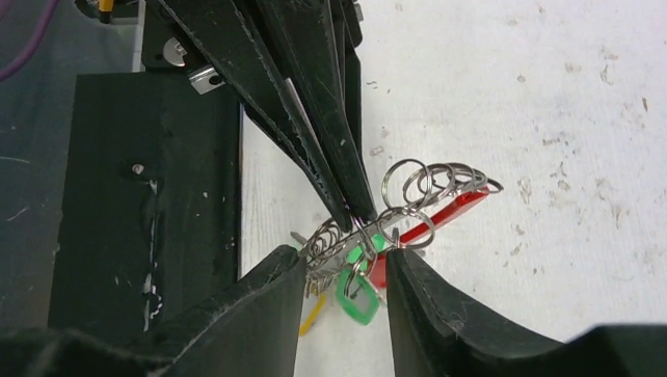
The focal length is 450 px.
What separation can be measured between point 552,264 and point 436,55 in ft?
0.66

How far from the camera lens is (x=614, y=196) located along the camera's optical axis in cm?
35.5

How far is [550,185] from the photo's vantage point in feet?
1.17

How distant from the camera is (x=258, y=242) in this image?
345 mm

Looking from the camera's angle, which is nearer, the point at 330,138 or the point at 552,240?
the point at 330,138

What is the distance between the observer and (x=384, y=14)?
40.8cm

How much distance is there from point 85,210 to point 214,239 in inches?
4.04

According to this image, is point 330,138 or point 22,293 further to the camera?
point 22,293

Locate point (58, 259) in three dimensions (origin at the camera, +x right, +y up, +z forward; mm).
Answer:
(-205, -53, 341)

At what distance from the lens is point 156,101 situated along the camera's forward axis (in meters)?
0.38

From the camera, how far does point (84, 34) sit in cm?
40.2

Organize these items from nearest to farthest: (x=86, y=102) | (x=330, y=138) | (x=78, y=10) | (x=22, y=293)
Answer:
(x=330, y=138) → (x=22, y=293) → (x=86, y=102) → (x=78, y=10)

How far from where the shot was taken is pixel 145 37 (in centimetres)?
39.4

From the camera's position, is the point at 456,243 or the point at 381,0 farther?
the point at 381,0

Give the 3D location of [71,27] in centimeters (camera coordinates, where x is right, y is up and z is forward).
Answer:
(-22.8, 14.0, 40.4)

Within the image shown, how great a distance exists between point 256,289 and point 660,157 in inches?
15.55

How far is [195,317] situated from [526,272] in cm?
30.7

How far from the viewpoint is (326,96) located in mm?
148

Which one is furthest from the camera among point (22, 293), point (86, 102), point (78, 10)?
point (78, 10)

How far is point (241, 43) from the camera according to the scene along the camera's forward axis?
0.461ft

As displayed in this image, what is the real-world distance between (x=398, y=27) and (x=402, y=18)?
0.43 inches

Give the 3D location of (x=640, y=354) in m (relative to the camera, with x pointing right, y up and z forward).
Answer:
(0.023, -0.012, 0.032)

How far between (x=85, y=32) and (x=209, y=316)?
0.40m
